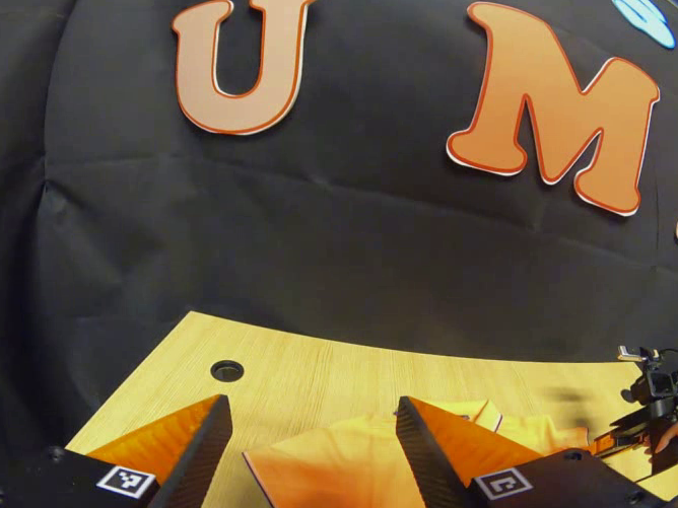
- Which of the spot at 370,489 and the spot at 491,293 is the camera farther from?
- The spot at 491,293
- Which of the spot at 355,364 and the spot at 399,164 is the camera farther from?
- The spot at 355,364
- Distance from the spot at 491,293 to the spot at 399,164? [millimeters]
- 298 millimetres
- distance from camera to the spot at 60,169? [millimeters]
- 452 millimetres
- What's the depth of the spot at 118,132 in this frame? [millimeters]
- 458 millimetres
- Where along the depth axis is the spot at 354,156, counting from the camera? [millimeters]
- 463 millimetres
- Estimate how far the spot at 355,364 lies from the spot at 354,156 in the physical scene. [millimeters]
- 405 millimetres
